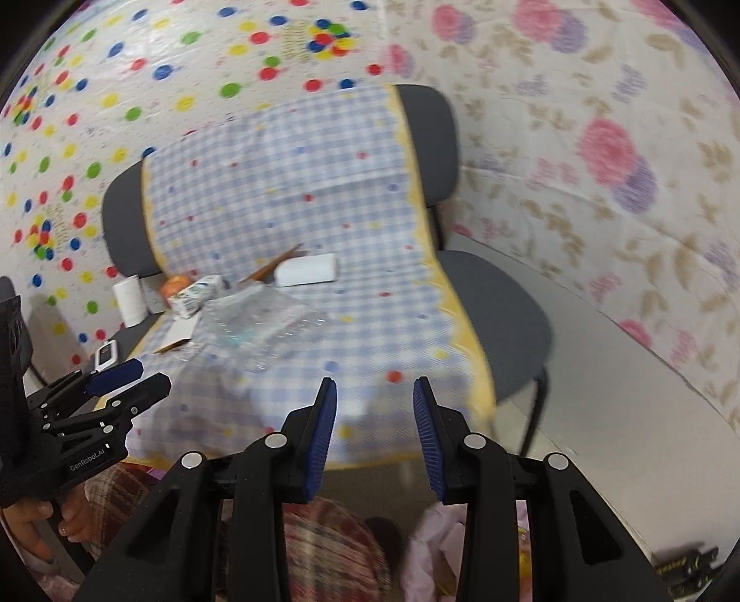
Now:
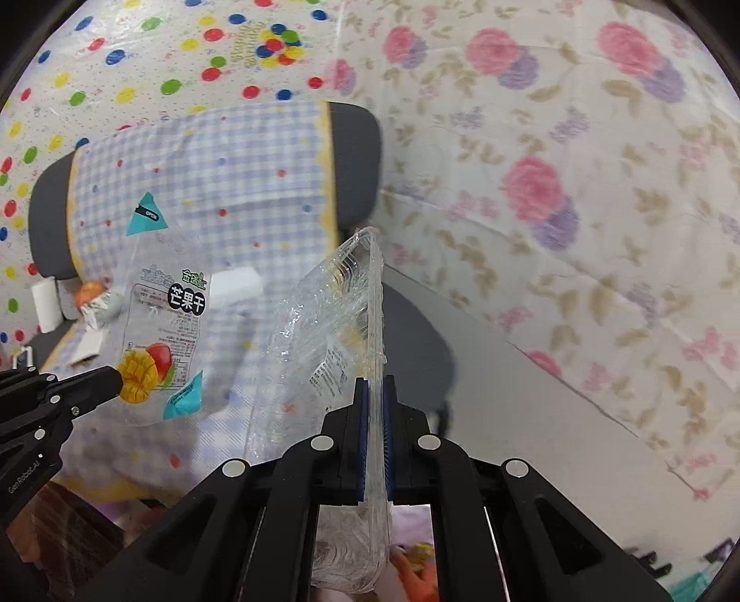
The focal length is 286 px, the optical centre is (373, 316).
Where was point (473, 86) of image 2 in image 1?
[529, 54]
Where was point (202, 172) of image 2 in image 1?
[282, 161]
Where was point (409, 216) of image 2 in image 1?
[493, 189]
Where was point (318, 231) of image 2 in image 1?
[407, 208]
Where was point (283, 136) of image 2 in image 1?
[357, 121]
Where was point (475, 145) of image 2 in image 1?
[545, 112]
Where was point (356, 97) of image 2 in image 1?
[419, 78]
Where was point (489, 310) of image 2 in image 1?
[580, 279]
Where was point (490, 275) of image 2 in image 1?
[578, 242]
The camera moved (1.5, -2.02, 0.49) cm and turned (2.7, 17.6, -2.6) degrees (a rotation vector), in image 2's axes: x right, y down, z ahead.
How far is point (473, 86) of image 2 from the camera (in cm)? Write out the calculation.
In image 1: (529, 54)
Lens distortion: too large to triangulate
Depth by eye: about 36.4 cm
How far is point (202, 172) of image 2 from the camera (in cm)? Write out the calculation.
In image 1: (282, 161)
Lens distortion: too large to triangulate
Depth by eye: about 39.3 cm
